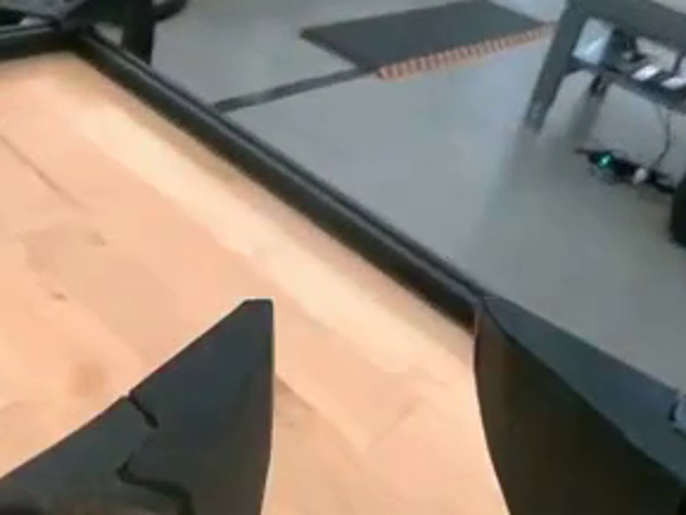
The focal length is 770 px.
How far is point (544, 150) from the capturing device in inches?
106.95

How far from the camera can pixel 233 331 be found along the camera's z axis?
93 mm

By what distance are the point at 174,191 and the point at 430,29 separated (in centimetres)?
316.7

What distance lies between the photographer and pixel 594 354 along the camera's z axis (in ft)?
0.288

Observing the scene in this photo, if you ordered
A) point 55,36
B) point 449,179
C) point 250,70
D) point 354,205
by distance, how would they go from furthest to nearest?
point 250,70, point 449,179, point 55,36, point 354,205

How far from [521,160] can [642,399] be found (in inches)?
103.73

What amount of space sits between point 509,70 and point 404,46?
464 mm

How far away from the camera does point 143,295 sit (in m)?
0.399

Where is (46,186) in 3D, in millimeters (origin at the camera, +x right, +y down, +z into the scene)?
(-181, -43, 454)

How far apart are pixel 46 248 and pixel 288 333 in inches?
5.52

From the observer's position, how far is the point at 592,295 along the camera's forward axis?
81.97 inches

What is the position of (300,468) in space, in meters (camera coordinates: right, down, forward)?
(-0.019, 0.090, 0.336)

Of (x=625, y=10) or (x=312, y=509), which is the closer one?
(x=312, y=509)

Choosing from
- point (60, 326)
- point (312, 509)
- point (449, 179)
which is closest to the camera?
point (312, 509)

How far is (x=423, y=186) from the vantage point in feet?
7.652

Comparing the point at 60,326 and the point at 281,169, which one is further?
the point at 281,169

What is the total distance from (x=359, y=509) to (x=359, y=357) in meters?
0.090

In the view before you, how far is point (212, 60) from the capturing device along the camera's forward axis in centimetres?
271.1

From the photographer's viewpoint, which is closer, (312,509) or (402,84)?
(312,509)

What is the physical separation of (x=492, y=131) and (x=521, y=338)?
2.743 meters

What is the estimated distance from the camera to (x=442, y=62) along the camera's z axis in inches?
124.79

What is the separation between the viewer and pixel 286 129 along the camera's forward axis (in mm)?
2427

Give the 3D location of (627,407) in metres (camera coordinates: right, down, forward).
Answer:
(0.026, 0.014, 0.075)
